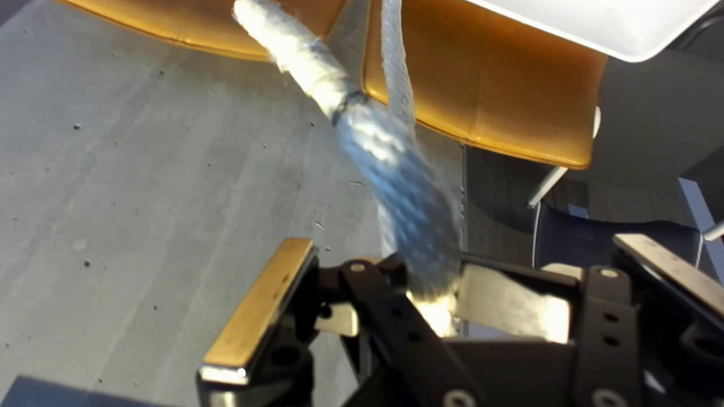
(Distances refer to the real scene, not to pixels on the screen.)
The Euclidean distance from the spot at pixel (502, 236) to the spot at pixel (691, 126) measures 594 mm.
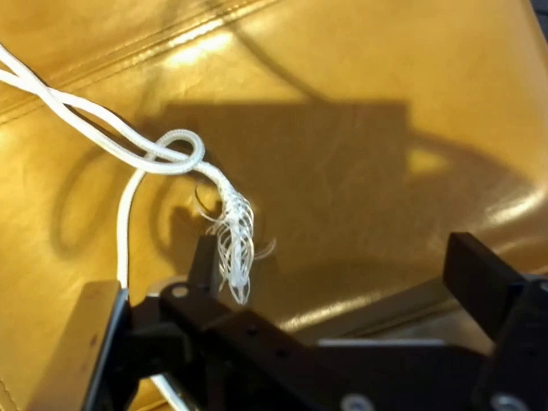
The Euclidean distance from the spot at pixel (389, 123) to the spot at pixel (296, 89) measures 61 mm.
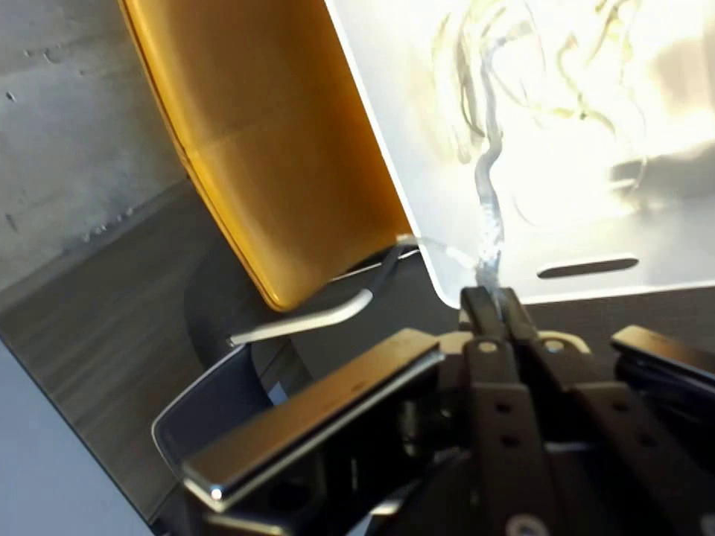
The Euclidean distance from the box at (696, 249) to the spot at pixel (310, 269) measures 360 mm.
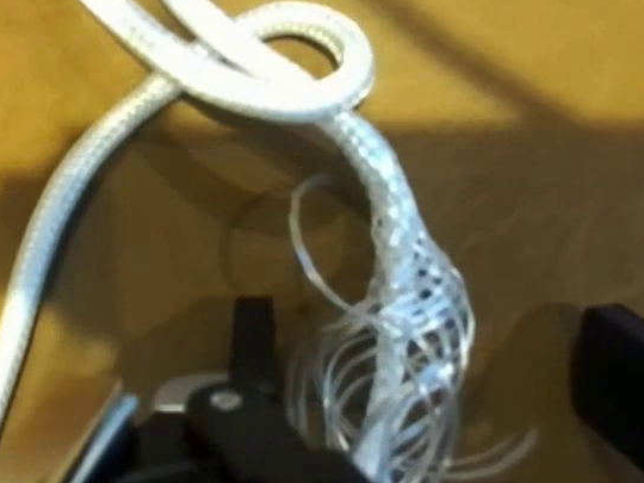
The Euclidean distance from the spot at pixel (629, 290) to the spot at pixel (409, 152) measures 50 mm.
